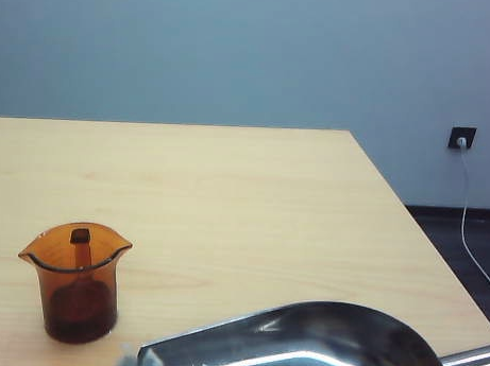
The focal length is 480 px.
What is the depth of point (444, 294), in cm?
38.5
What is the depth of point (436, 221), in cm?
204.2
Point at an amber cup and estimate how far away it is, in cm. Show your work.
Location: (74, 257)
Endpoints: (66, 224), (105, 333)
Size in pixels = sqrt((105 - 66)^2 + (333 - 224)^2) = 116 px
Physical size: about 8.0 cm
Distance = focal length * physical size / size in pixels = 480 * 8.0 / 116 = 33.1 cm
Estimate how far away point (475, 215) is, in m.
2.062
